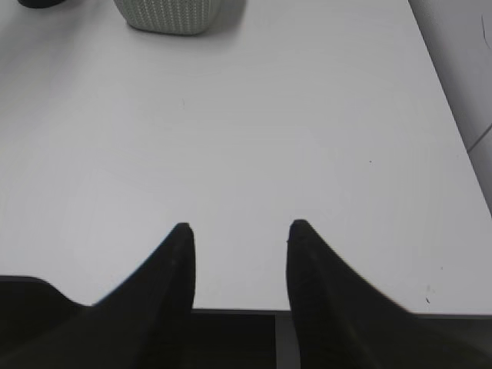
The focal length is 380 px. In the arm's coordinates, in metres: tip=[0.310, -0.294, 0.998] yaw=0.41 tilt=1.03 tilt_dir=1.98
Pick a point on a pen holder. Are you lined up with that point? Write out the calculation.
Pen holder: at (174, 17)
Spot straight below the gripper: (238, 357)
Offset right in the image: about -0.080 m
Offset up in the image: about 0.387 m
Image right, in the arm's axes = (cos(yaw), sin(yaw)) = (cos(0.41), sin(0.41)) = (0.917, 0.399)
Image up, in the arm's axes = (-sin(yaw), cos(yaw)) = (-0.399, 0.917)
Move = offset right * image right + offset up * image up = -0.080 * (0.917, 0.399) + 0.387 * (-0.399, 0.917) = (-0.228, 0.323) m
New position = tip + move = (0.310, -0.294) + (-0.228, 0.323) = (0.082, 0.029) m
Length of the move = sqrt((-0.228)^2 + 0.323^2) = 0.395 m
Lined up (within 0.02 m)? 0.395 >= 0.02, so no
